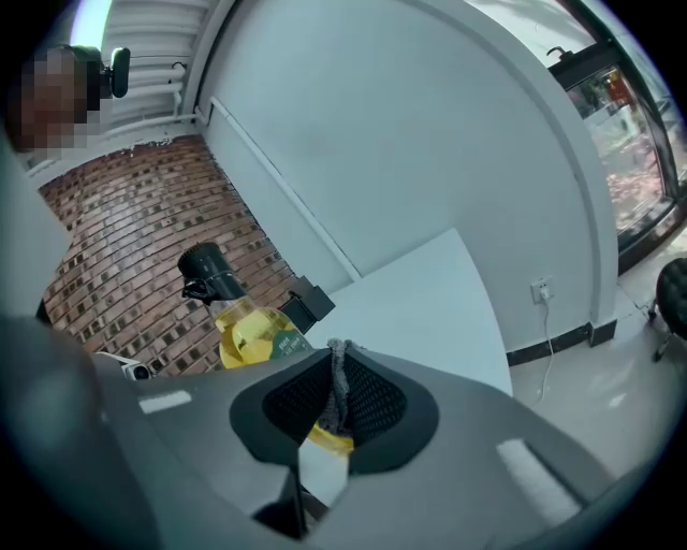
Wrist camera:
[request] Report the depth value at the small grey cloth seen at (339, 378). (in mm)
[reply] 93 mm
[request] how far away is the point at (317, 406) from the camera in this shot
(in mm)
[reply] 78 mm
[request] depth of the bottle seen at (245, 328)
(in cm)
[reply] 9.0 cm
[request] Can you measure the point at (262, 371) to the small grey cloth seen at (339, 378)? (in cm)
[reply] 5.2 cm
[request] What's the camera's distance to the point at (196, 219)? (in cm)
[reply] 69.3 cm
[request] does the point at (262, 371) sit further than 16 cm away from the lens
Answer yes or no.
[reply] No
